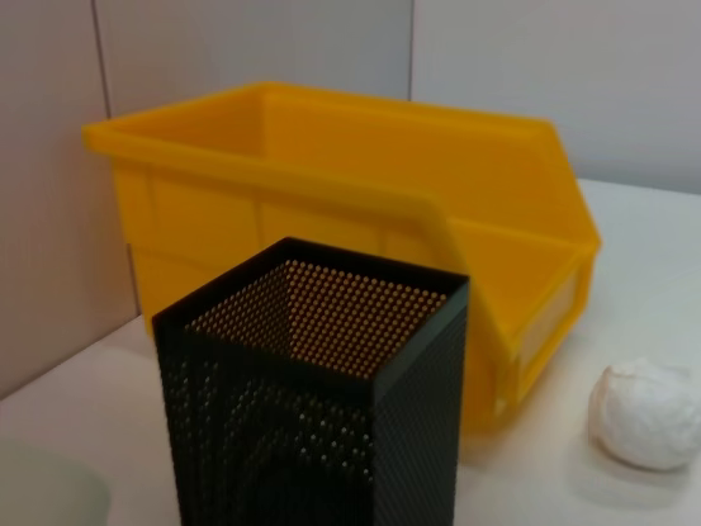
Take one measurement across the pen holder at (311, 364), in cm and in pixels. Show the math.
True span ≈ 9.7 cm
Opposite edges: (167, 423), (459, 423)
Span in the image = 459 - 167 = 292 px
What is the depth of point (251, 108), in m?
0.45
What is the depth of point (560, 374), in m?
0.41
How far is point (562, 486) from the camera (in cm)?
32.7
